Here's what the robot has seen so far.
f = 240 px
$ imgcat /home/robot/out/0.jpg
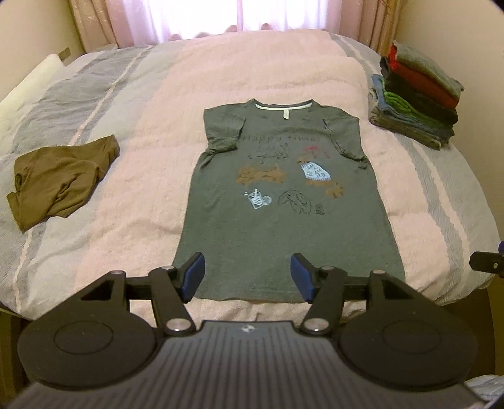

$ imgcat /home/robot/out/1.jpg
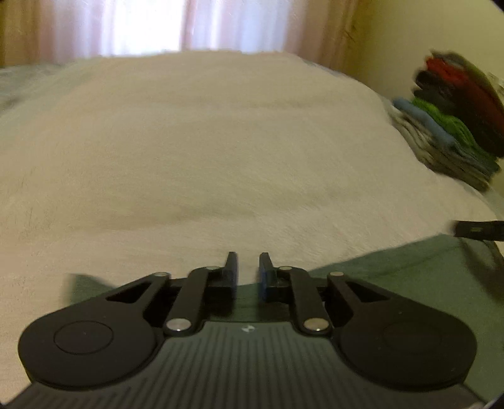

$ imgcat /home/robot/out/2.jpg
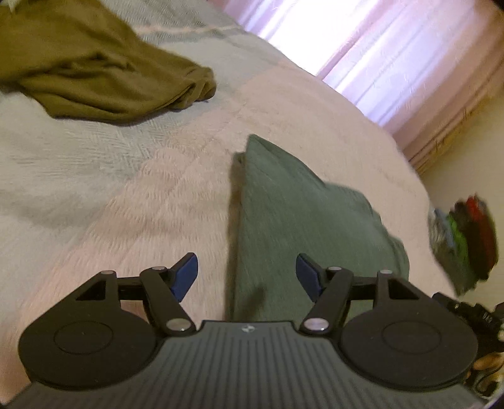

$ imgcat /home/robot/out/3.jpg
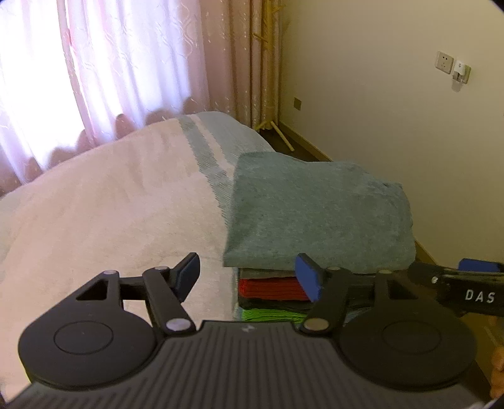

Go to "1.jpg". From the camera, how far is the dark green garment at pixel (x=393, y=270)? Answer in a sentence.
Its depth is about 148 millimetres.
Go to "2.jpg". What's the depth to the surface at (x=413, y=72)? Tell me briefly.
Estimated at 1363 millimetres.
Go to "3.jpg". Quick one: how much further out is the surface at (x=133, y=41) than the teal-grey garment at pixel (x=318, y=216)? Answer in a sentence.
My estimate is 744 millimetres.
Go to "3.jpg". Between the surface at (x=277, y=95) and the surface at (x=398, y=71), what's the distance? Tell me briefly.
Around 1223 millimetres.
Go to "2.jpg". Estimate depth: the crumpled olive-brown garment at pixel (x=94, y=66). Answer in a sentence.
Its depth is about 195 millimetres.
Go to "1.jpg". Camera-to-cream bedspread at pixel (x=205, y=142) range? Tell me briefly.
Depth: 292 millimetres.
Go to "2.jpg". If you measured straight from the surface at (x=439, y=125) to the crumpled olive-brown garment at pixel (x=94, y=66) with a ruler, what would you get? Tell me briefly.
Around 2401 millimetres, point to point.
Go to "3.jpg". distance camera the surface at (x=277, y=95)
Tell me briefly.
Close to 2006 millimetres.
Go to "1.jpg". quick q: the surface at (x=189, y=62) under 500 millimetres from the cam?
no
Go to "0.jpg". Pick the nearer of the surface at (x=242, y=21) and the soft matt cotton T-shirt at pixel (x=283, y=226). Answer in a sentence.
It looks like the soft matt cotton T-shirt at pixel (x=283, y=226) is nearer.
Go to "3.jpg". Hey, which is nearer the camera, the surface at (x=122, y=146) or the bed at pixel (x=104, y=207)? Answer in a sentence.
The closer one is the bed at pixel (x=104, y=207).
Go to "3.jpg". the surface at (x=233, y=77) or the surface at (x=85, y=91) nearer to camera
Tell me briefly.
Should be the surface at (x=85, y=91).
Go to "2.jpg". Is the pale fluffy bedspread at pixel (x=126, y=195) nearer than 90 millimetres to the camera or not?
no
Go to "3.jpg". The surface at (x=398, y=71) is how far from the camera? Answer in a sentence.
Its depth is about 949 millimetres.
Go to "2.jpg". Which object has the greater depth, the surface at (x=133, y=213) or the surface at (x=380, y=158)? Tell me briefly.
The surface at (x=380, y=158), by depth.
